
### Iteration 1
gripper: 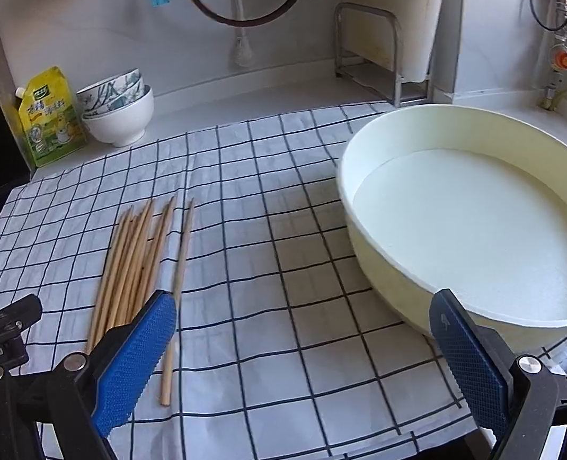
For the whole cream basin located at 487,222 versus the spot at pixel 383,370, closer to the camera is the spot at pixel 383,370.
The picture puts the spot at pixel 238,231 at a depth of 12.8 inches.
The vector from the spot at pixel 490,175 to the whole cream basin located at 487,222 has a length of 3.2 inches.
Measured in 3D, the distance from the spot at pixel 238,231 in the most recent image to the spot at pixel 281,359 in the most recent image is 5.7 inches.
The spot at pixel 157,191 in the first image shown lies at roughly 15.5 inches from the camera.

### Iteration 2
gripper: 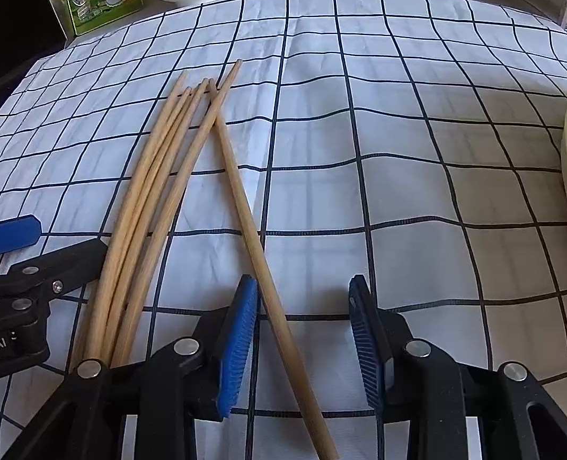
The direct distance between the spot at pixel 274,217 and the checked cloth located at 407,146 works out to 3.2 inches.
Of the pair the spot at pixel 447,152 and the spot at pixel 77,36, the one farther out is the spot at pixel 77,36.
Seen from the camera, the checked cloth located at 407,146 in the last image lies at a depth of 6.4 inches.

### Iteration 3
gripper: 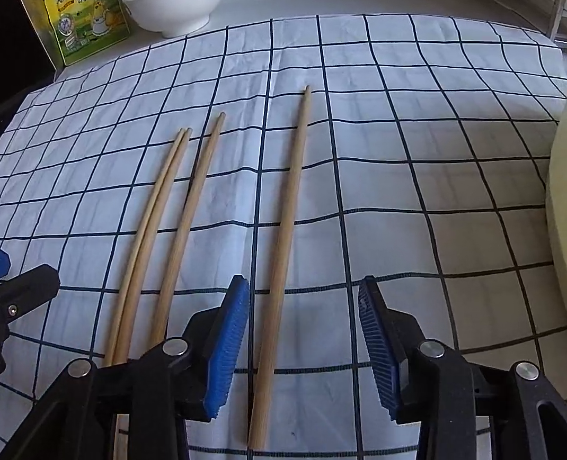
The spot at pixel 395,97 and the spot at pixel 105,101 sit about 10.9 inches from each other.

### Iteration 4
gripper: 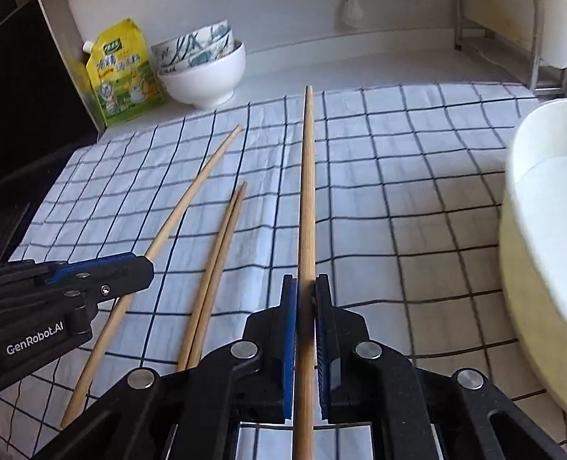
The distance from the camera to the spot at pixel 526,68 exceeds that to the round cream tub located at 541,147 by 5.0 inches.
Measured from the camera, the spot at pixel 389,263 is 8.6 inches away.
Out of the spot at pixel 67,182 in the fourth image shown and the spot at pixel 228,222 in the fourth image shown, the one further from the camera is the spot at pixel 67,182 in the fourth image shown.
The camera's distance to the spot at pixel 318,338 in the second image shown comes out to 4.7 inches.
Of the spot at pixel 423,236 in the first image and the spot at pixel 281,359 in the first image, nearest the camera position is the spot at pixel 281,359 in the first image.
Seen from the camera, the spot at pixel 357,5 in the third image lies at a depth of 13.2 inches.
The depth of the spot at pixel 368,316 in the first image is 9.5 inches.
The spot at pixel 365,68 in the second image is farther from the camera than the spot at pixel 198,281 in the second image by 2.8 inches.
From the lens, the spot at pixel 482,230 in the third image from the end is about 5.2 inches away.
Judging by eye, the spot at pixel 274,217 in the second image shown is 5.9 inches from the camera.
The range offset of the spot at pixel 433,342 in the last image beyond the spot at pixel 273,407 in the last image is 4.2 inches.
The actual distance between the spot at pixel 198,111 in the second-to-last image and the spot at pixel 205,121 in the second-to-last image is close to 0.7 inches.
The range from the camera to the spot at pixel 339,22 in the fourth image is 17.8 inches.
